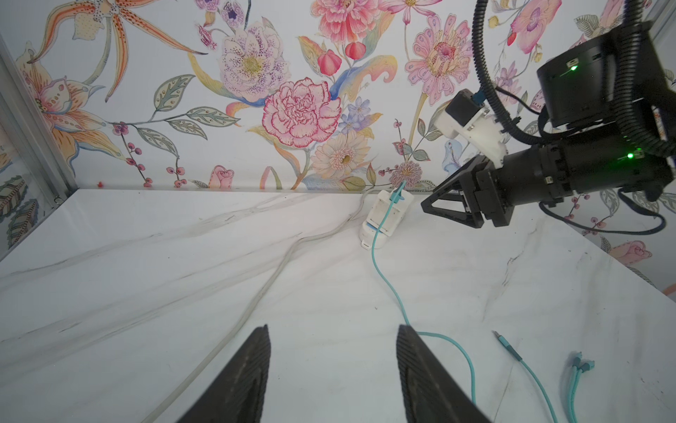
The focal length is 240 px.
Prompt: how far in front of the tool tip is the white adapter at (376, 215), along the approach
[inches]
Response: 12.3 inches

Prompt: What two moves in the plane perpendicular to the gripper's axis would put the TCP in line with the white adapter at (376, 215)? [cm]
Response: 7.6 centimetres right and 11.8 centimetres down

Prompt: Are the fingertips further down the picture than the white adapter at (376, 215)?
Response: yes

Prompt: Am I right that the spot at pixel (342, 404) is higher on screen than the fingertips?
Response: no

